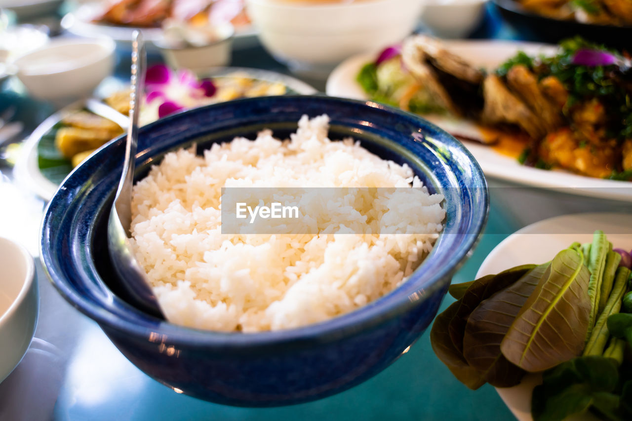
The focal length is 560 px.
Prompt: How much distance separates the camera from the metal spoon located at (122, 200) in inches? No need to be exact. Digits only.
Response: 12

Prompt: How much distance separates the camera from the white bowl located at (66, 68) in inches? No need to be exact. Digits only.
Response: 23

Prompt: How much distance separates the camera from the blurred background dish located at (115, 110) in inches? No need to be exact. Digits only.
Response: 21

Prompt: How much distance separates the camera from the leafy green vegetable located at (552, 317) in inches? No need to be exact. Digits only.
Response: 11

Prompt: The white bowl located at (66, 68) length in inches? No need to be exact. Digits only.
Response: 4

